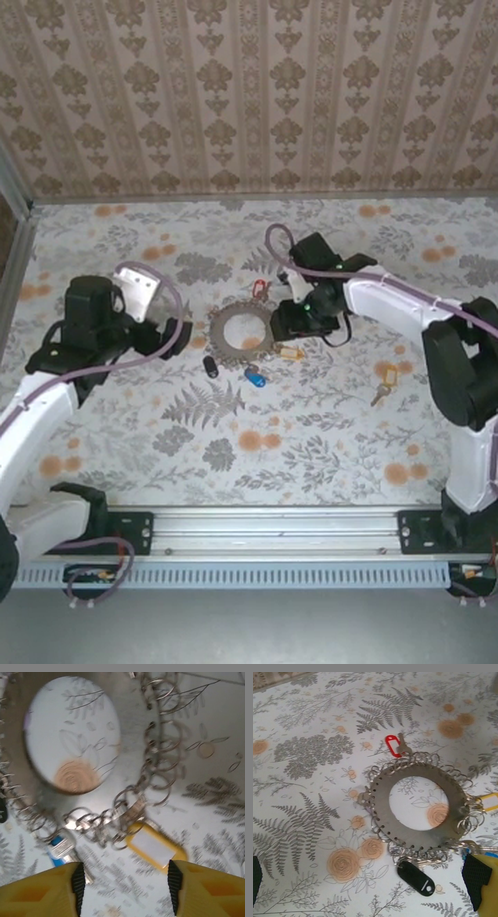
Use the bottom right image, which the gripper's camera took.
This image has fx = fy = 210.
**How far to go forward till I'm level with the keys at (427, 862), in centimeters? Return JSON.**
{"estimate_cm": 12.2}

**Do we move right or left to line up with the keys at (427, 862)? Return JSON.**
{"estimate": "right"}

